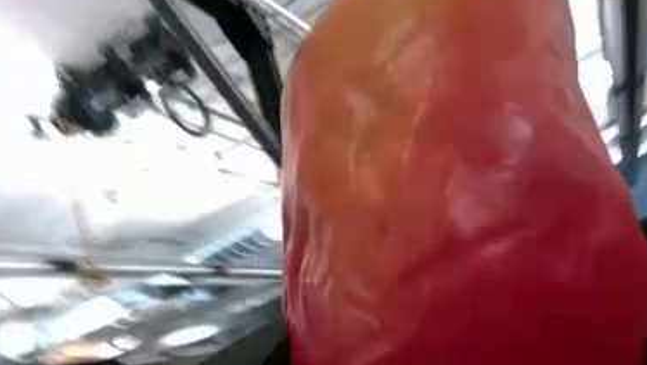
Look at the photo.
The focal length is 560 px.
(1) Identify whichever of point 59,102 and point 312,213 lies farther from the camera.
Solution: point 59,102
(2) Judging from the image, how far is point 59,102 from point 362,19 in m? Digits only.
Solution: 3.19
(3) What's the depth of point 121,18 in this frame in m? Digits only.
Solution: 2.70
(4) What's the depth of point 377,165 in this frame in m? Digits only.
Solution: 0.08
